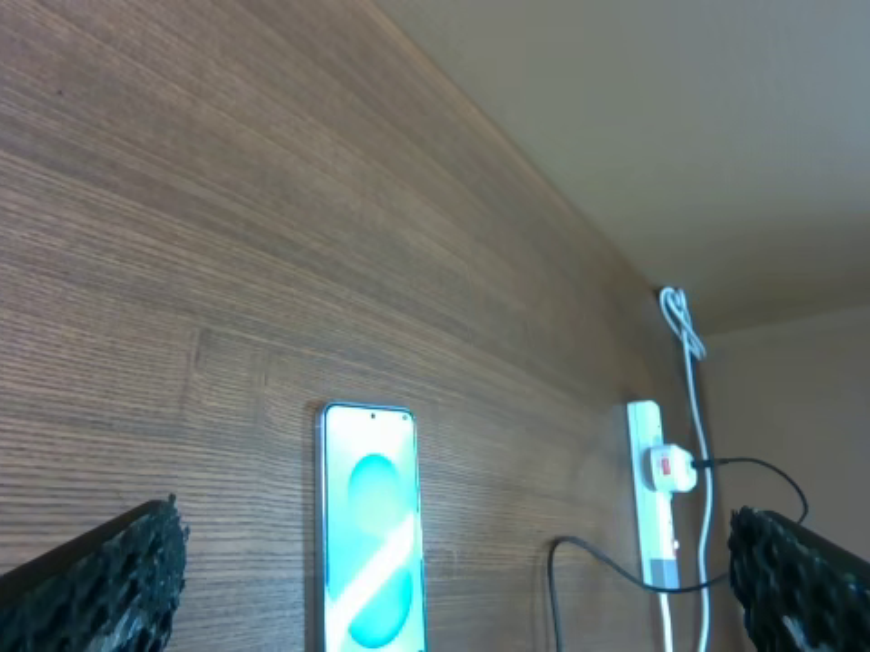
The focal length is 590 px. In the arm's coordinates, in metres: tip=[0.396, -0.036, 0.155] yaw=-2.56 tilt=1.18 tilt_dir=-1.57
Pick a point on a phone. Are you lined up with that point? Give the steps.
Phone: pixel (368, 536)
Where the gripper would land if lowered straight down: (38, 558)
Offset right in the picture ≈ 0.144 m
Offset up in the picture ≈ 0.018 m
Picture right, in the arm's axes = (cos(yaw), sin(yaw)) = (cos(-2.56), sin(-2.56)) = (-0.836, -0.549)
Picture up, in the arm's axes = (-sin(yaw), cos(yaw)) = (0.549, -0.836)
Move = offset right × picture right + offset up × picture up = 0.144 × (-0.836, -0.549) + 0.018 × (0.549, -0.836) = (-0.111, -0.094) m
Goal = tip + move = (0.396, -0.036) + (-0.111, -0.094) = (0.285, -0.130) m
Length of the move = √((-0.111)² + (-0.094)²) = 0.145 m
Lined up (within 0.02 m)? 0.145 ≥ 0.02, so no
